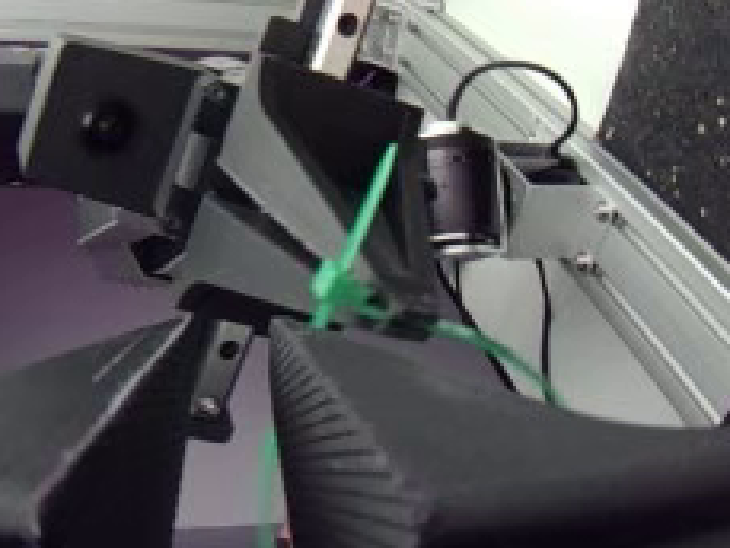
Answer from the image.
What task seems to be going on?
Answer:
Robot grippers handling a thin plastic tie
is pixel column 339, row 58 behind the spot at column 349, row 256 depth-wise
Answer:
Yep.
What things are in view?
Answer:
Gripper fingers, green zip tie, cables, metal frame, black cylindrical device
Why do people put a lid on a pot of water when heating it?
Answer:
The lid traps heat, so the water boils sooner.
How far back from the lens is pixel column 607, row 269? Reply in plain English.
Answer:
Looks like 46.4 cm.
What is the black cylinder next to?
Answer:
A metal bracket on the frame
